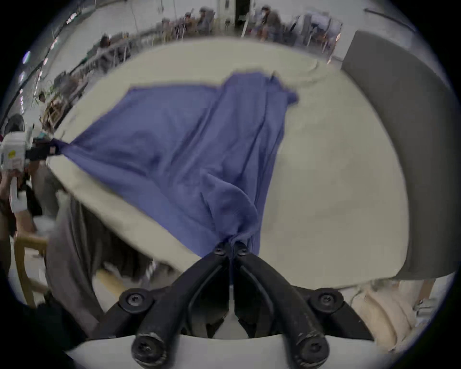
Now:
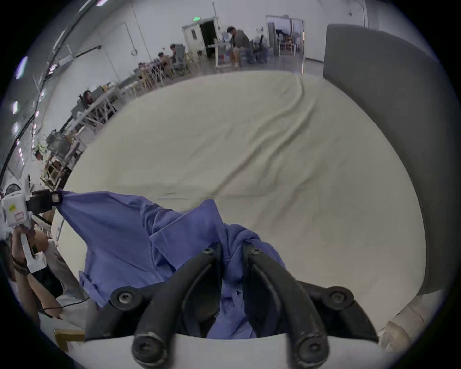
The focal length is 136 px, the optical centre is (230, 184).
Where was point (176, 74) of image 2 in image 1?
[199, 34]
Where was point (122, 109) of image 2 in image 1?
[142, 50]
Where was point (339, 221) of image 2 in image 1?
[325, 138]
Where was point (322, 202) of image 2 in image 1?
[312, 122]
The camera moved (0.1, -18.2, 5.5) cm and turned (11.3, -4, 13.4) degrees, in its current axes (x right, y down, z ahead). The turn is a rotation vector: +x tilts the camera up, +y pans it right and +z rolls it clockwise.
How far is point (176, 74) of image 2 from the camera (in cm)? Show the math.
Same point in image 1: (199, 34)
Lens distortion: too large to triangulate
Depth by eye ≈ 325.0 cm
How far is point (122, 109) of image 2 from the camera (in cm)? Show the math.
Same point in image 1: (142, 50)
Lens distortion: too large to triangulate
Depth by eye ≈ 91.3 cm
